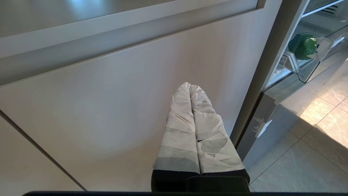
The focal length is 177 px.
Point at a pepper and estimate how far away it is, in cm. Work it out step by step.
Pixel: (301, 46)
Opposite edges: (302, 33), (302, 60)
Apparent span = 60 − 33 = 27 px
Real span ≈ 9.0 cm
Depth = focal length × real span ÷ apparent span = 177 × 9.0 ÷ 27 = 59.0 cm
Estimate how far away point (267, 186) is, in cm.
113.1
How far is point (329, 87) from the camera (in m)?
1.73
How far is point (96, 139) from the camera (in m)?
0.31
